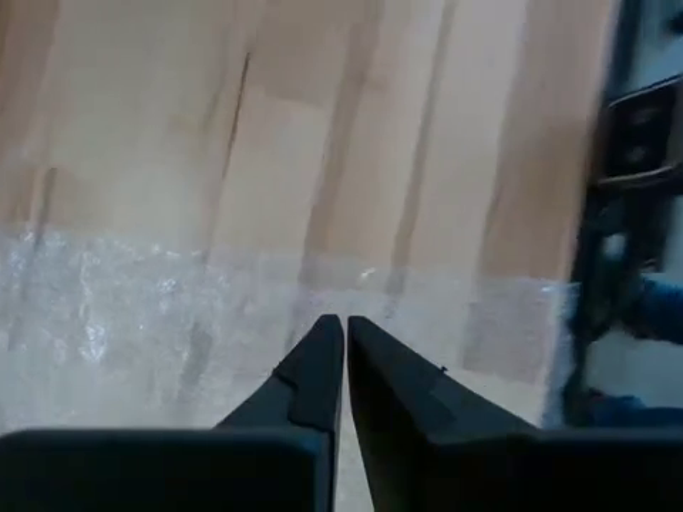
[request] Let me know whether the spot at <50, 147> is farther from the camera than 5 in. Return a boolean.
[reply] True
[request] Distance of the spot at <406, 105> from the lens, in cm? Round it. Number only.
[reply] 23
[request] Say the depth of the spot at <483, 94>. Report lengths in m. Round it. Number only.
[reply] 0.24
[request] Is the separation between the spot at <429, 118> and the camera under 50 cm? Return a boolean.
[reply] True
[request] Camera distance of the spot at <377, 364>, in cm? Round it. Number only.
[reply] 8
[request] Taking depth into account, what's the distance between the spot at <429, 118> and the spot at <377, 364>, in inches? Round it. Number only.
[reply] 7
